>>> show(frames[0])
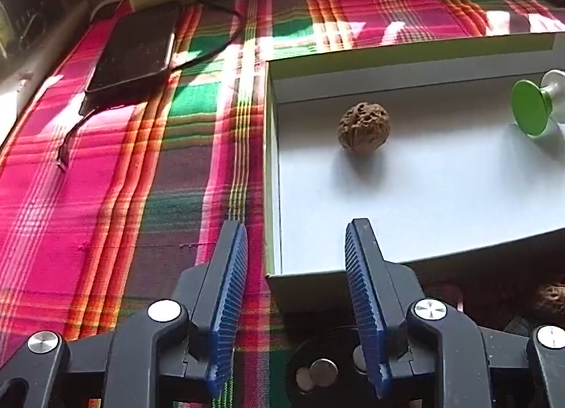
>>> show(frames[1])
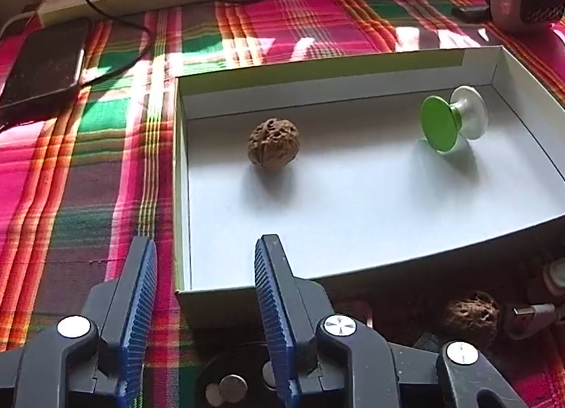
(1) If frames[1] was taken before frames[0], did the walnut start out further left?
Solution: yes
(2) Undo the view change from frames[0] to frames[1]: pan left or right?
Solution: left
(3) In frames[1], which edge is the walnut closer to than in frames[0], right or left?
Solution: left
